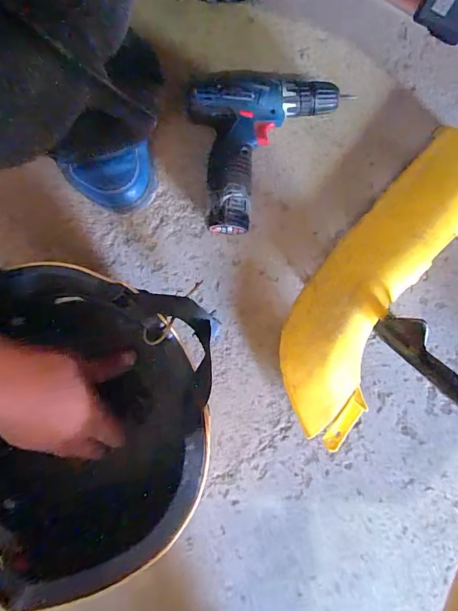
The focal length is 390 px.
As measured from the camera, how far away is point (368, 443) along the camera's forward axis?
459 mm

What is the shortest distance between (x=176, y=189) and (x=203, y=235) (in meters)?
0.067

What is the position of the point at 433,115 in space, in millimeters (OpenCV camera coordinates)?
(270, -251, 462)

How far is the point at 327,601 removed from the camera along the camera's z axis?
466 mm

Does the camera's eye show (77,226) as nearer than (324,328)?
No

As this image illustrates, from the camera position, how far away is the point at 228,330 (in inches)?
18.55

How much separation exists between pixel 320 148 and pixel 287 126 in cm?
5.2

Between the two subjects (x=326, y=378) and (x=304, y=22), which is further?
(x=304, y=22)

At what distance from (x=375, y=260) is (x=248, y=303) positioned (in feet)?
0.528

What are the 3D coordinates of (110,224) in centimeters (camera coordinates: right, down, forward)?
(-14.3, -10.1, 48.6)

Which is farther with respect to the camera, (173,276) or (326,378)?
(173,276)

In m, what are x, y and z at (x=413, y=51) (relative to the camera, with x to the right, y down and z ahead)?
(0.253, -0.350, 0.473)

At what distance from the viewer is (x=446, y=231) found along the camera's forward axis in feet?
1.413

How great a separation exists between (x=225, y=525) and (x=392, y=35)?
659mm

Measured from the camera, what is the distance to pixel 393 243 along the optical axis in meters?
0.440

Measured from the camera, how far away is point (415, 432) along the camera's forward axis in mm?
455

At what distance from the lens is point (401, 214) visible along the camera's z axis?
44.8 centimetres

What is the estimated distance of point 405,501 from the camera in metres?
0.455

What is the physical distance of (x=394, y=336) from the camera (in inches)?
17.27

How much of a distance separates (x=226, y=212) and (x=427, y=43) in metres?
0.378

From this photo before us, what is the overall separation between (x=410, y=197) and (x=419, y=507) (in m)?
0.360
